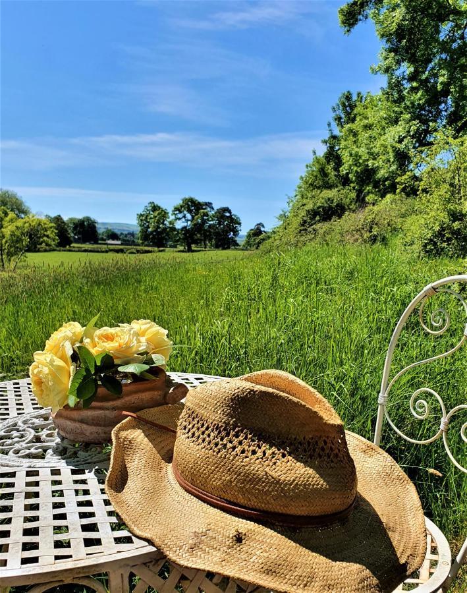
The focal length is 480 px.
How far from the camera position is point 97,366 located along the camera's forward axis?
1.33 metres

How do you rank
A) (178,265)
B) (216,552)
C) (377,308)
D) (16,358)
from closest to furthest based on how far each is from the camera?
(216,552) → (377,308) → (16,358) → (178,265)

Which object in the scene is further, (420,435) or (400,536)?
(420,435)

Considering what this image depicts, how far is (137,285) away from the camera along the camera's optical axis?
6.20m

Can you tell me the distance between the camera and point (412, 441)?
1525 mm

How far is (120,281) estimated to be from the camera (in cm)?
657

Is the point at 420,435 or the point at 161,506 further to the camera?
the point at 420,435

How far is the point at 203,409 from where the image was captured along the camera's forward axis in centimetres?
107

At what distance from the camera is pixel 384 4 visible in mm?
13664

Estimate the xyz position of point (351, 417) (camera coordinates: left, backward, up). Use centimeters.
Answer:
(-62, -252, -64)

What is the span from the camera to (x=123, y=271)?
7246mm

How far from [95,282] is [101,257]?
242 centimetres

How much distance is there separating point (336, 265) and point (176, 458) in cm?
470

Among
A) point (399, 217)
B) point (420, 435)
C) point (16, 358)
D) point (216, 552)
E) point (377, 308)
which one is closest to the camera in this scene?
point (216, 552)

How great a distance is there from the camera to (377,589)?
2.88 feet

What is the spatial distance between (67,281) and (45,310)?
147cm

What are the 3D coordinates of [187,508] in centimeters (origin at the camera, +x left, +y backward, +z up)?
(10, -100, -45)

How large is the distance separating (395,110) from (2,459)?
584 inches

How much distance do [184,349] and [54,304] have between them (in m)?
2.76

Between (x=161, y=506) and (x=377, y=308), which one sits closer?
(x=161, y=506)

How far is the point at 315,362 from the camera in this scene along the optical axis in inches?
111

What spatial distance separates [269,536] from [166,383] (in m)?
0.65

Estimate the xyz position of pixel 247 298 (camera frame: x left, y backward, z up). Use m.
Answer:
(-0.13, -4.50, -0.02)
